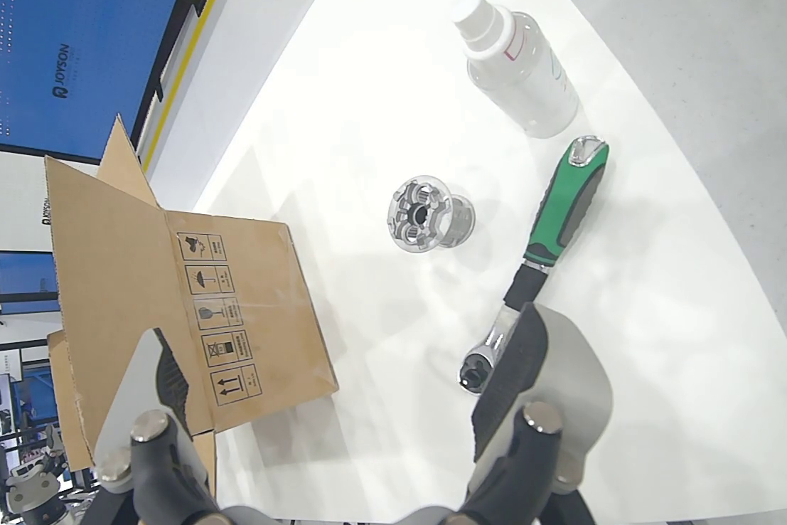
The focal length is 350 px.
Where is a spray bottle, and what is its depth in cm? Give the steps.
Position in the image: (522, 72)
Edge pixels: (475, 86), (548, 41)
Size in the image = √((548 - 475)² + (86 - 41)²) = 86 px
Real size ≈ 4.4 cm
Depth = focal length × real size / size in the image = 350 × 4.4 / 86 = 17.9 cm
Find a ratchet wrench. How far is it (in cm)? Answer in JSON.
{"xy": [561, 201], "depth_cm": 21.7}
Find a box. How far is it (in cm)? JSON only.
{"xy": [223, 287], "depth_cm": 36.9}
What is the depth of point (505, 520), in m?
0.061
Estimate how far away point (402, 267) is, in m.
0.348
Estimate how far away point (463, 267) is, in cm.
30.2
